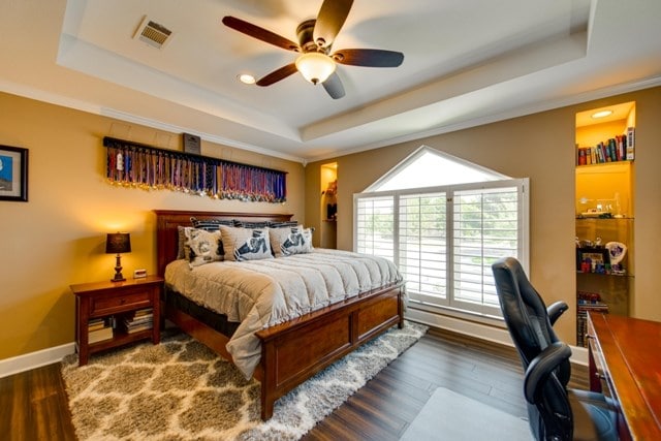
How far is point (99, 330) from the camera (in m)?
2.572
